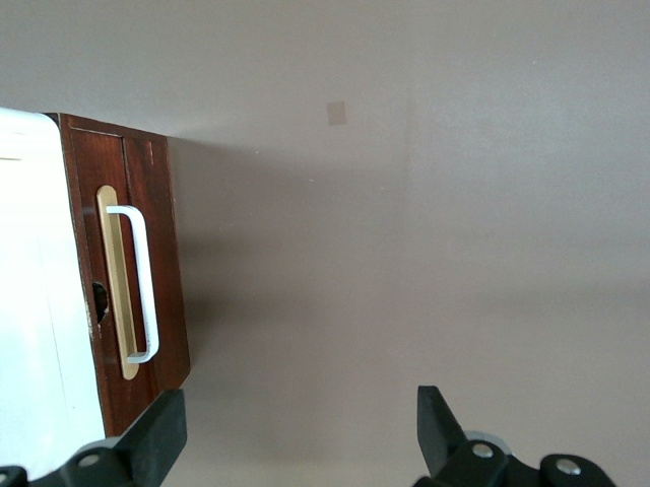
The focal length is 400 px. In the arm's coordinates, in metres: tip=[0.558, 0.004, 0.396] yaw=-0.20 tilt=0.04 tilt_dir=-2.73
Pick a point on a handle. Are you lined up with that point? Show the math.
Handle: pixel (142, 283)
Spot straight below the gripper: (327, 233)
Error right in the image ≈ -0.191 m
Error up in the image ≈ -0.030 m
Image right, in the arm's axes = (cos(yaw), sin(yaw)) = (cos(-0.20), sin(-0.20)) = (0.980, -0.199)
Image up, in the arm's axes = (-sin(yaw), cos(yaw)) = (0.199, 0.980)
Move = error right × image right + error up × image up = -0.191 × (0.980, -0.199) + (-0.030) × (0.199, 0.980) = (-0.193, 0.009) m
New position = tip + move = (0.558, 0.004) + (-0.193, 0.009) = (0.365, 0.013) m
Length of the move = √((-0.193)² + 0.009²) = 0.193 m
Lined up (within 0.02 m)? 0.193 ≥ 0.02, so no
